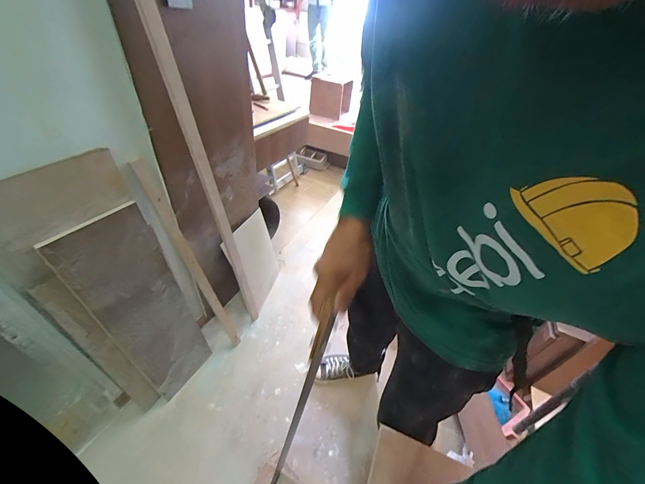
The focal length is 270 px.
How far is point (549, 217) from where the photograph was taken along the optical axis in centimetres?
16.9

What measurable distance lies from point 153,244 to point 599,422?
3.114ft

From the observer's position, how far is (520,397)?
3.676ft

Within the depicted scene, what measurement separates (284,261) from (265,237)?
0.24 meters

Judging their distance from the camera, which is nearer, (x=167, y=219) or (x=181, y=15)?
(x=181, y=15)

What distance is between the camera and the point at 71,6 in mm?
434

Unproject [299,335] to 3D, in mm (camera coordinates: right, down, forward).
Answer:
(-107, 439, 1270)

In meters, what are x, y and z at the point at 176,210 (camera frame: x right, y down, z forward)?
(-0.480, -0.105, 0.890)

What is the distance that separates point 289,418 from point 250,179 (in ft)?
3.23

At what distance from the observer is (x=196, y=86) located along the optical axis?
79.6 centimetres

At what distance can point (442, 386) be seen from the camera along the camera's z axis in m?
0.49

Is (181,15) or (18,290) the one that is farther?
(181,15)

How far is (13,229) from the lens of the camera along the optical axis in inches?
21.77

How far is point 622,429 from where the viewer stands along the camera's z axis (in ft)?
0.50

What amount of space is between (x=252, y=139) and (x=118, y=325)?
81.6cm

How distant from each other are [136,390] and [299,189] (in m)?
1.79

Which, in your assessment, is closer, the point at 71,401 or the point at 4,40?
the point at 4,40

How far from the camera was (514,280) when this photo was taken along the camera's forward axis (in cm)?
22.1

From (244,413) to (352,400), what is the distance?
42.4 centimetres

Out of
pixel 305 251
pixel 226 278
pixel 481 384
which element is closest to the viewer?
pixel 481 384

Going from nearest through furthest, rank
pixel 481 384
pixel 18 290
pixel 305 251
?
pixel 481 384, pixel 18 290, pixel 305 251

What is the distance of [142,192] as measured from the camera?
753mm

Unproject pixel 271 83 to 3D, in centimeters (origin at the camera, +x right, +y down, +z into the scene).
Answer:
(-39.0, -122.1, 208.6)
